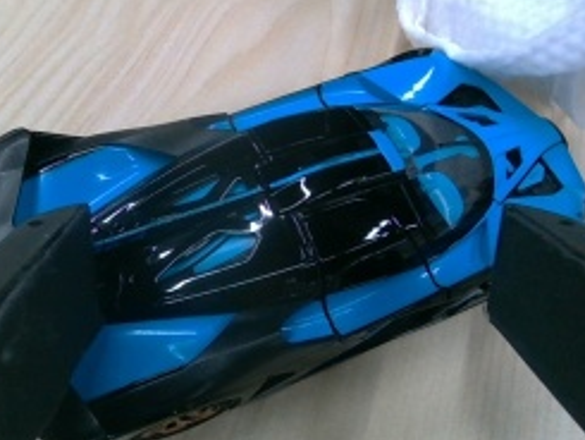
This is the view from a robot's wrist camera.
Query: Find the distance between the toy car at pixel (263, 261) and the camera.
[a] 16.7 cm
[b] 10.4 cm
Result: b
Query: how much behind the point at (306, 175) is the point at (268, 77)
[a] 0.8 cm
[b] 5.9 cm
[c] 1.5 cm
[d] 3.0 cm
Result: b
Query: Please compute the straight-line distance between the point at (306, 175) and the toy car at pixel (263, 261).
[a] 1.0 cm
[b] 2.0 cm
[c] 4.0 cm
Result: b
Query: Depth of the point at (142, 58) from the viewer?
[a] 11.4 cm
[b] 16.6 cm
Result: b
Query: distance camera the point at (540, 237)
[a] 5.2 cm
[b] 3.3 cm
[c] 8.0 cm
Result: c
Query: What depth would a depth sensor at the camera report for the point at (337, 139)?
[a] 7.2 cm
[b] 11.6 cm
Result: b
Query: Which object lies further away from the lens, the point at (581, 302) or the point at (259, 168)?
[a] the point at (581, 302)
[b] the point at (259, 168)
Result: b
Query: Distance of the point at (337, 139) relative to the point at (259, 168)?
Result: 1.9 cm.
